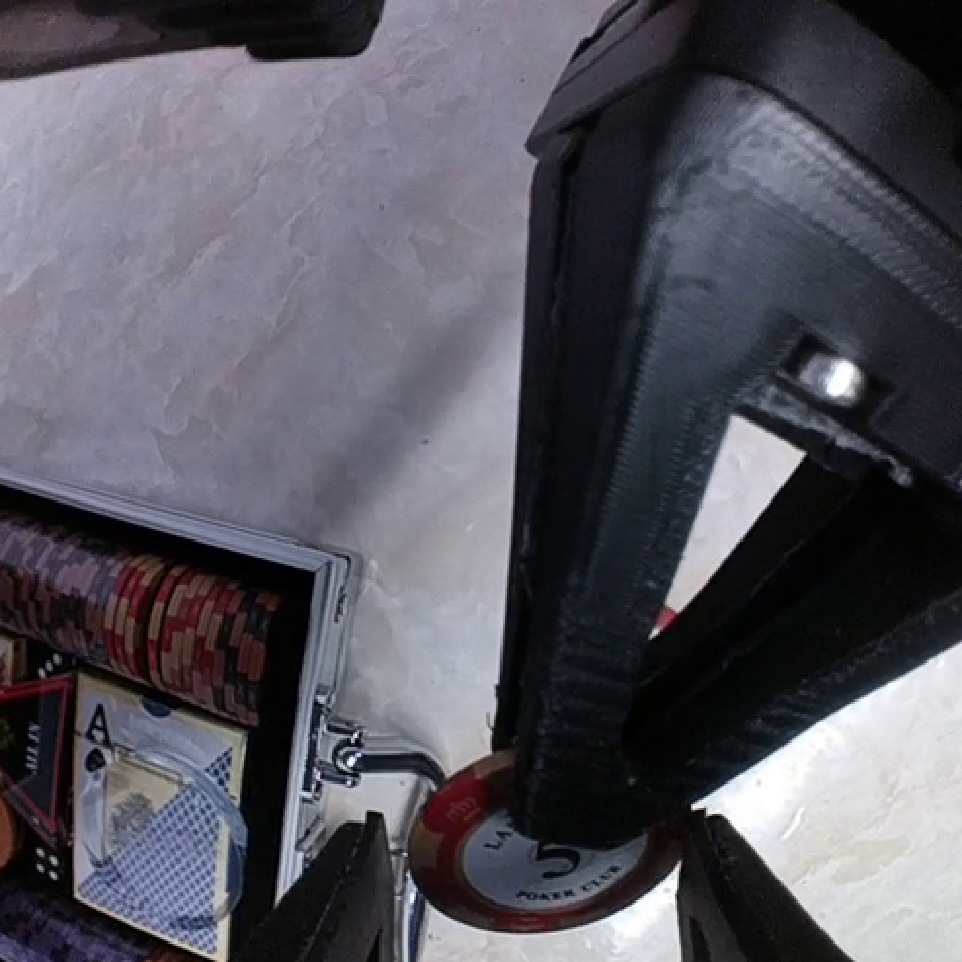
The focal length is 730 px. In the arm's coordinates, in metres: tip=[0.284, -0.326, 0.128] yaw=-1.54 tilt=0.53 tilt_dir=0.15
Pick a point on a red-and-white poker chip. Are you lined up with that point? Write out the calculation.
Red-and-white poker chip: at (485, 872)
Where the gripper would land: (534, 852)
Offset right in the picture: about -0.006 m
Offset up in the picture: about -0.002 m
Picture right, in the arm's axes = (cos(yaw), sin(yaw)) = (cos(-1.54), sin(-1.54)) = (0.031, -1.000)
Picture up, in the arm's axes = (-sin(yaw), cos(yaw)) = (1.000, 0.031)
Move = offset right * picture right + offset up * picture up = -0.006 * (0.031, -1.000) + (-0.002) * (1.000, 0.031) = (-0.002, 0.006) m
Target = tip + move = (0.284, -0.326) + (-0.002, 0.006) = (0.282, -0.320) m
Distance to move = sqrt((-0.002)^2 + 0.006^2) = 0.006 m
Lined up (within 0.02 m)? 0.006 < 0.02, so yes
